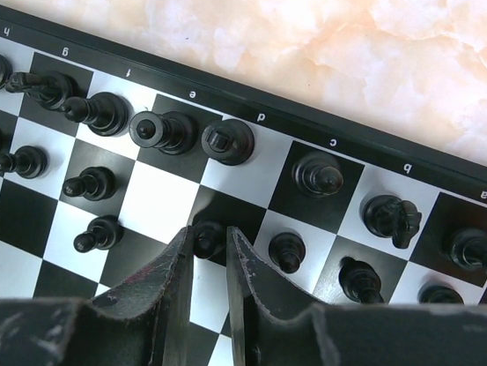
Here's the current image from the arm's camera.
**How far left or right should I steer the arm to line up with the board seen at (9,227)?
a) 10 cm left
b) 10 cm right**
a) 10 cm left

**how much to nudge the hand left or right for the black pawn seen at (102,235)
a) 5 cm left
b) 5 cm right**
a) 5 cm left

